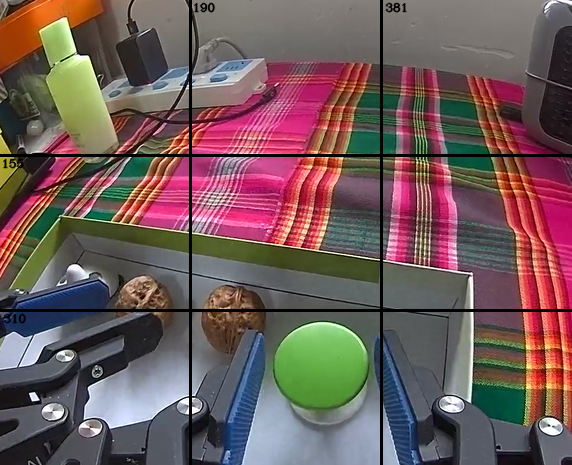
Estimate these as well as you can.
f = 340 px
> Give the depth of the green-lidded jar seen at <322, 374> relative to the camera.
10.8 cm
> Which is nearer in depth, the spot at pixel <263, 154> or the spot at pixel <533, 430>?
the spot at pixel <533, 430>
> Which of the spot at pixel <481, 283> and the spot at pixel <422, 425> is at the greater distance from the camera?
the spot at pixel <481, 283>
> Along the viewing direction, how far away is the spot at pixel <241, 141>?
27.7 cm
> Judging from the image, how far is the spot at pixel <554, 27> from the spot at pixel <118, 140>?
41.8 cm
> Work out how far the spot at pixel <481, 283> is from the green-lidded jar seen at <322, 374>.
10.2 cm
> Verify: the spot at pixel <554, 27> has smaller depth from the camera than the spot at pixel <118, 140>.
yes
